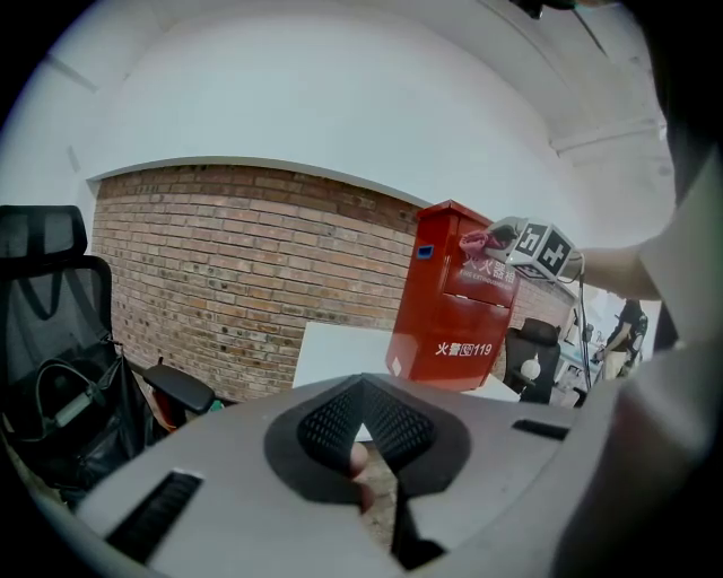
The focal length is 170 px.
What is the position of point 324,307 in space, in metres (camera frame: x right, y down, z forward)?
(-0.180, 0.089, 0.852)

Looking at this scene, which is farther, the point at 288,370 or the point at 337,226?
the point at 288,370

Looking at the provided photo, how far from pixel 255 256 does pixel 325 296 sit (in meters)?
0.395

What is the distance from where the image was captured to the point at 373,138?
1.992 feet

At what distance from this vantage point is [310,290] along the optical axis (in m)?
0.822

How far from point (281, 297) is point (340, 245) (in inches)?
15.23

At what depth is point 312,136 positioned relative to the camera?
1.839ft

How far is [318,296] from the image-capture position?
834 mm

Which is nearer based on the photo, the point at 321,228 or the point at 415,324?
the point at 415,324

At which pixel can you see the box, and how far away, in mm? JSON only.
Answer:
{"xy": [459, 299], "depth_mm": 400}

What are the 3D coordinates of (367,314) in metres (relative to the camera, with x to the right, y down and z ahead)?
(0.039, 0.130, 0.905)

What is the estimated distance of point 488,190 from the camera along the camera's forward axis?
2.505ft

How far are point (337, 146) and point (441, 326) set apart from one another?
78.6 centimetres

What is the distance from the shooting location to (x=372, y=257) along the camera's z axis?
2.794 feet

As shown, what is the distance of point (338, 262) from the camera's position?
823mm

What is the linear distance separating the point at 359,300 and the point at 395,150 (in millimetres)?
748

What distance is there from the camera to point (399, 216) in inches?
32.92
